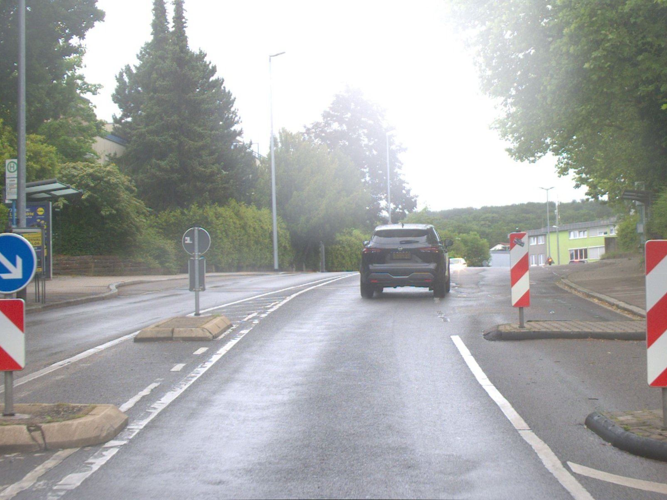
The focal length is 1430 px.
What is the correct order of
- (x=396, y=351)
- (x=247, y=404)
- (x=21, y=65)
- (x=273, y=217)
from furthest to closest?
(x=273, y=217)
(x=21, y=65)
(x=396, y=351)
(x=247, y=404)

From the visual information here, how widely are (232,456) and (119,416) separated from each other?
1117mm

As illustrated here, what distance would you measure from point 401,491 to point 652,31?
34.4 metres

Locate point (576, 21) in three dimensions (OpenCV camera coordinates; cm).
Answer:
(618, -577, 3625)

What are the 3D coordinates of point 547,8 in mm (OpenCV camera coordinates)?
(5777, -6471, 38546)

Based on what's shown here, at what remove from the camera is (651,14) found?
34.8 meters

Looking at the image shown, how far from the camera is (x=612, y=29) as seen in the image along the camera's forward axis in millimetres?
34805

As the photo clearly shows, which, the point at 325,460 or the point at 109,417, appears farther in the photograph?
the point at 109,417

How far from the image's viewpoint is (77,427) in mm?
10038

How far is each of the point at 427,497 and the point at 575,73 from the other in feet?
104

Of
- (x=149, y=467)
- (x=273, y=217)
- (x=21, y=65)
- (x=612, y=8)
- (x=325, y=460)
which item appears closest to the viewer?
(x=325, y=460)

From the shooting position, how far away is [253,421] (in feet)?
34.7

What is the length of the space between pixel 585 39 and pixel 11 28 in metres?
14.2

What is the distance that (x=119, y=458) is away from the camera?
9477mm

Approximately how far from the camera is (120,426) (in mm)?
10267

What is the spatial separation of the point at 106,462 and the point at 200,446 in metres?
0.67

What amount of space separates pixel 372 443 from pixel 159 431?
1.58 m

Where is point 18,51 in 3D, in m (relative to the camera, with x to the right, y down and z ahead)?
(-7.12, -4.48, 32.34)

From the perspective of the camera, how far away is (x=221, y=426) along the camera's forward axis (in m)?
10.2

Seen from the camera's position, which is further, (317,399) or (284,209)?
(284,209)

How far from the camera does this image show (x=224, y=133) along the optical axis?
6588cm

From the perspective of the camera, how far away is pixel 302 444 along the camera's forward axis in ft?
33.2

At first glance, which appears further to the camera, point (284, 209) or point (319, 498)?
point (284, 209)
